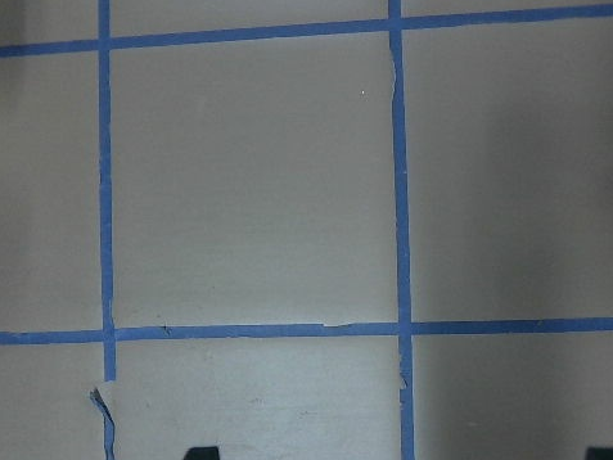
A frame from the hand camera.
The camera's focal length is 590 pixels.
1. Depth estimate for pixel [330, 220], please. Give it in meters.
Approximately 0.473 meters
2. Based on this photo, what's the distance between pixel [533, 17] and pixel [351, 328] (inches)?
Approximately 11.0 inches
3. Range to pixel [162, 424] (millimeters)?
Approximately 490 millimeters
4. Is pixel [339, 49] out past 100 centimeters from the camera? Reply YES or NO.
NO
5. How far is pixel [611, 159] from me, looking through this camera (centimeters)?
Approximately 43.7 centimeters
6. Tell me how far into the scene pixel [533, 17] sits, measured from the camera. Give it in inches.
Approximately 17.8 inches
